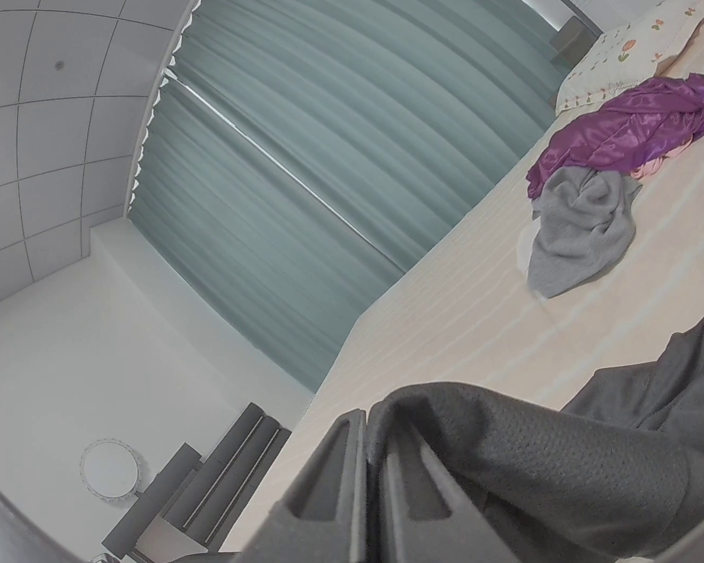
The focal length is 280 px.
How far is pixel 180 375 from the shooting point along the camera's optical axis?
227.9 centimetres

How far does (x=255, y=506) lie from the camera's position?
0.681 meters

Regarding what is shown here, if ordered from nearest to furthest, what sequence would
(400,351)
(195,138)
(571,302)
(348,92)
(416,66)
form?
(571,302) → (400,351) → (416,66) → (348,92) → (195,138)

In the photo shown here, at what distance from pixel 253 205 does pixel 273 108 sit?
70.4cm

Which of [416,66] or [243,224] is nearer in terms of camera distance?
[416,66]

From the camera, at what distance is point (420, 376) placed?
53.8 cm

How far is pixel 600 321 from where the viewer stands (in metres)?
0.246

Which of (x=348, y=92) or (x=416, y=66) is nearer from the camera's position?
(x=416, y=66)

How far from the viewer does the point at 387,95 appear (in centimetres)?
136.3

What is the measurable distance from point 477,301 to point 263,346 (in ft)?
7.895

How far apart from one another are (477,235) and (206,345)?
94.76 inches

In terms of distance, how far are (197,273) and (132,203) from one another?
1125mm

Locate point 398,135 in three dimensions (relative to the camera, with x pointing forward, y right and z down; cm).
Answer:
(144.6, 26.3, -83.0)

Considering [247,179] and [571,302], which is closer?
[571,302]

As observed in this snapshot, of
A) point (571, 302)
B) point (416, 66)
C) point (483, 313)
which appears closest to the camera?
point (571, 302)

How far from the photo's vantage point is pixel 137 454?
168.2 centimetres

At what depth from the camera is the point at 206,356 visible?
2286 millimetres

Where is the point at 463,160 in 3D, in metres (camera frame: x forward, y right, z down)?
(1.394, 0.617, -0.672)

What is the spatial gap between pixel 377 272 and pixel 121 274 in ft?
7.917

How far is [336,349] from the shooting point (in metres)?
2.319

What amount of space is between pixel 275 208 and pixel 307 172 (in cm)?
37.3

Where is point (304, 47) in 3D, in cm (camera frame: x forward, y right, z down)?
(135.8, -30.8, -141.7)

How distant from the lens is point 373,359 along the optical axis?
0.869 meters
